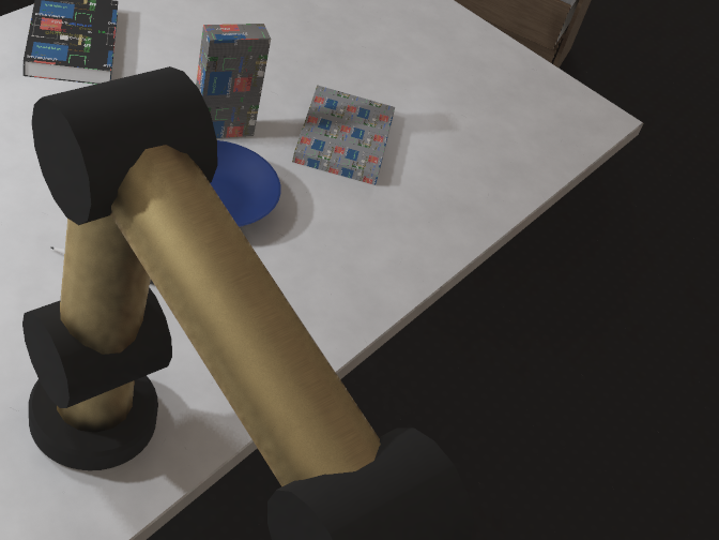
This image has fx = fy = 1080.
Where along the depth axis is the spot at (507,79), counting from the camera in meters? Return JSON.
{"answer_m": 1.87}
Where along the depth axis is the book at (72,41), counting from the camera in meters? Return JSON.
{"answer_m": 1.65}
Where along the depth axis is the box at (345,135), counting from the camera in meters? Return JSON.
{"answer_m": 1.64}
Where along the depth axis is the spot at (167,362), counting from the camera in meters? Return JSON.
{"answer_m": 1.15}
Where along the depth axis is the spot at (243,193), counting from the camera in meters? Return JSON.
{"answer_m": 1.53}
Where along the depth axis is the spot at (240,522), counting from the camera in meters? Return JSON.
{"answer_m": 2.11}
Which object has the greater depth, the spot at (121,280) or the spot at (357,117)? Return JSON.
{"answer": "spot at (357,117)"}
